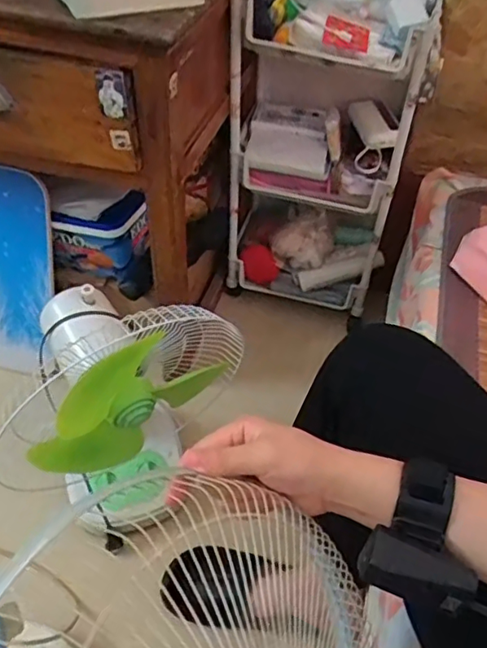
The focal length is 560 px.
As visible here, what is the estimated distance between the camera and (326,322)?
1.174m

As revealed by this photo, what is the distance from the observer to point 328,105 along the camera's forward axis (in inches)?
41.00

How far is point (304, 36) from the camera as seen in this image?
2.586 feet

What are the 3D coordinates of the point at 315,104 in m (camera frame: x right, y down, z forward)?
(0.140, -0.426, 1.078)

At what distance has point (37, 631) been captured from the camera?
0.750m

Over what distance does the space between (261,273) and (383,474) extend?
0.820 metres

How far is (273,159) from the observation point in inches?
41.24

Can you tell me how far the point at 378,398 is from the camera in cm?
50.4

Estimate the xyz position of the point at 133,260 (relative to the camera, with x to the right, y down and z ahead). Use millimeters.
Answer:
(-194, -112, 1000)

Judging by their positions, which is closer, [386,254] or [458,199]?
[458,199]

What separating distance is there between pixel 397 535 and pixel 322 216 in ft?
2.740

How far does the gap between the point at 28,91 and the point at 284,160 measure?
48.9 cm

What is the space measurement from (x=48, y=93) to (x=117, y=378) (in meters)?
0.346

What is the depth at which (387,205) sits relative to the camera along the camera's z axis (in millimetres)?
983

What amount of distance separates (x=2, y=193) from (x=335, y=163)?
0.556 m

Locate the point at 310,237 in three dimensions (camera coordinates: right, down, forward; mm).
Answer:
(136, -176, 1127)

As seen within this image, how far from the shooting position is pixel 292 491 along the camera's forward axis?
37.9cm

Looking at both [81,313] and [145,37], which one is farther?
[81,313]

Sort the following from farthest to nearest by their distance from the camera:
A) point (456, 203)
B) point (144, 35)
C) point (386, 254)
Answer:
1. point (386, 254)
2. point (456, 203)
3. point (144, 35)

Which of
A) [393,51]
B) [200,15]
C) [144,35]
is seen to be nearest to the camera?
[144,35]

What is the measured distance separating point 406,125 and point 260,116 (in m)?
0.288

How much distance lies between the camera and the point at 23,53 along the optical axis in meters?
0.644

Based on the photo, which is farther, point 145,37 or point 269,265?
point 269,265
